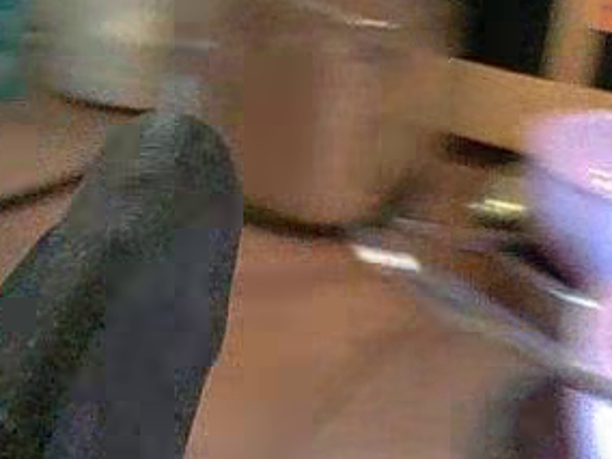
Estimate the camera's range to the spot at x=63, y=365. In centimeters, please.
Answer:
~6.6 cm
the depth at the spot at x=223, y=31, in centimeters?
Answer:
~37.3 cm
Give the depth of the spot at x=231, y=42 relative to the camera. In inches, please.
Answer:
~14.7 in
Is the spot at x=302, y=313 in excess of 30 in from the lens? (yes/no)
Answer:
no
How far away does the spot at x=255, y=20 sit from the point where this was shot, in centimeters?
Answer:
~36.5 cm
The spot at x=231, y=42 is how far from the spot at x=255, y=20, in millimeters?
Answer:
~15 mm
